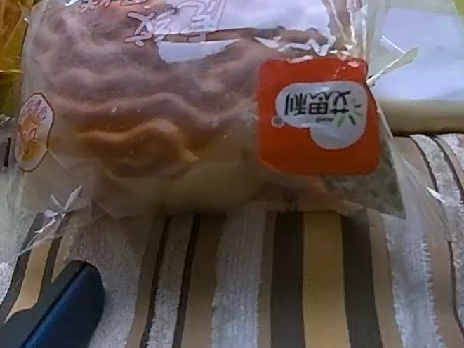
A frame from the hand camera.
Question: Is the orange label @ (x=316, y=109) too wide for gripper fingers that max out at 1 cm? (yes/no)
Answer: yes

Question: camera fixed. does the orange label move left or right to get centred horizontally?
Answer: left

